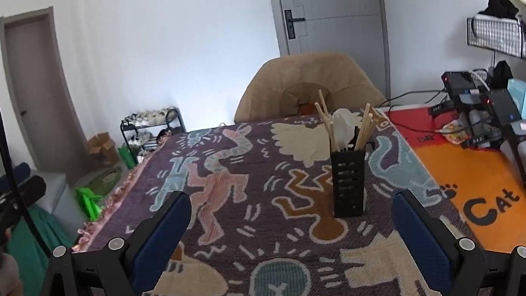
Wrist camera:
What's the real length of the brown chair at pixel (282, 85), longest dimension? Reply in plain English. The overall length of the brown chair at pixel (282, 85) works out to 47.1 cm.
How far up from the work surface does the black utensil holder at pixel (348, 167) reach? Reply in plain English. In this pose, the height of the black utensil holder at pixel (348, 167) is 11.3 cm.
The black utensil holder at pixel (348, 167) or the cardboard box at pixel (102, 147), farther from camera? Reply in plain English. Checking the black utensil holder at pixel (348, 167) against the cardboard box at pixel (102, 147), the farther from the camera turns out to be the cardboard box.
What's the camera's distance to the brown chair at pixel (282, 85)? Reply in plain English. From the look of it, the brown chair at pixel (282, 85) is 91.2 cm from the camera.
